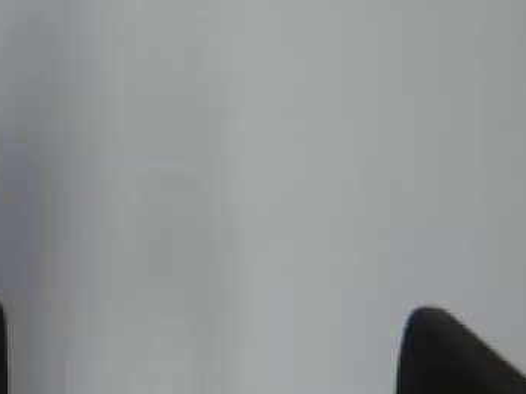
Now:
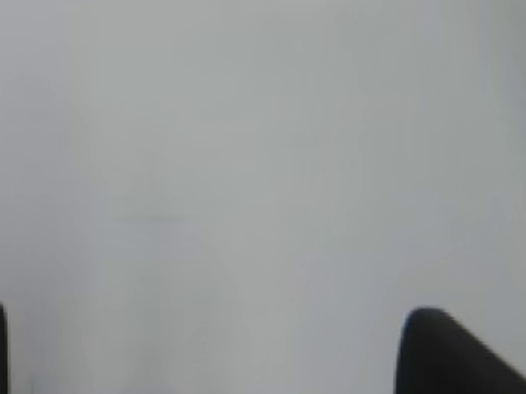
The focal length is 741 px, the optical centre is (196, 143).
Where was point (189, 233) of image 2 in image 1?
[203, 196]
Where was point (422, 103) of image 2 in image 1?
[446, 46]
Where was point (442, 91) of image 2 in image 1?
[469, 30]
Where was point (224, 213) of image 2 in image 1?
[237, 175]
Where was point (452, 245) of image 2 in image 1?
[452, 210]
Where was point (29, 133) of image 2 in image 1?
[50, 85]
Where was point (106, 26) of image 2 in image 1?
out of view
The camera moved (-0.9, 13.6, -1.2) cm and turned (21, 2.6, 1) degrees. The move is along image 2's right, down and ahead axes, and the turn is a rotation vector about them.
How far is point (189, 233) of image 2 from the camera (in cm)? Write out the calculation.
Same point in image 1: (203, 196)
Lens distortion: small
Corrected for the turn = (203, 196) rotated by (-21, -2.6, -1) degrees = (172, 490)
Disparity in y = 490 - 233 = 257 px
Pixels from centre = 490 - 143 = 347 px
Depth = (focal length · move down - pixels from centre · move ahead) / disparity = (741 · 13.6 - 347 · (-1.2)) / 257 = (10077.6 - (-416.4)) / 257 = 10494 / 257 = 40.8 cm
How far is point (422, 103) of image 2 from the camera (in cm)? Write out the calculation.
Same point in image 1: (446, 46)
Lens distortion: small
Corrected for the turn = (446, 46) rotated by (-21, -2.6, -1) degrees = (414, 317)
Disparity in y = 317 - 103 = 214 px
Pixels from centre = 317 - 143 = 174 px
Depth = (focal length · move down - pixels from centre · move ahead) / disparity = (741 · 13.6 - 174 · (-1.2)) / 214 = (10077.6 - (-208.8)) / 214 = 10286.4 / 214 = 48.1 cm
